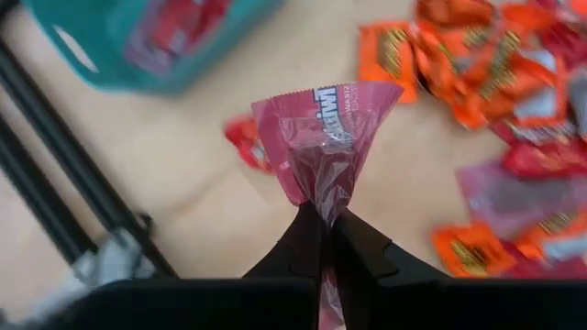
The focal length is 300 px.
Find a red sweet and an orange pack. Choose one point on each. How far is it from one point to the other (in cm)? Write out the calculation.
Red sweet: at (551, 159), depth ≈ 24.4 cm
Orange pack: at (386, 54), depth ≈ 26.3 cm
Difference across the image ≈ 16.2 cm
Depth difference = 26.3 - 24.4 = 1.9 cm
Total distance = sqrt(difference across the image^2 + depth difference^2) = sqrt(16.2^2 + 1.9^2) = 16.3 cm
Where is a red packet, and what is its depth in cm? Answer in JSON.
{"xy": [318, 170], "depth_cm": 9.4}
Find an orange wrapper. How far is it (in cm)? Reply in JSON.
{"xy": [563, 225], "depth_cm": 24.1}
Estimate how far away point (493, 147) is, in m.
0.265
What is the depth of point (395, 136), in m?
0.276
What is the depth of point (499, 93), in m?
0.242
